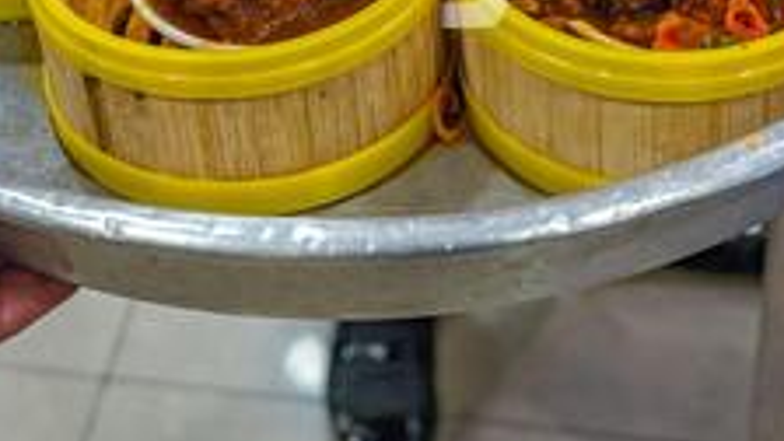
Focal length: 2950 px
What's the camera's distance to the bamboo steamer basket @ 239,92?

0.913m, roughly.

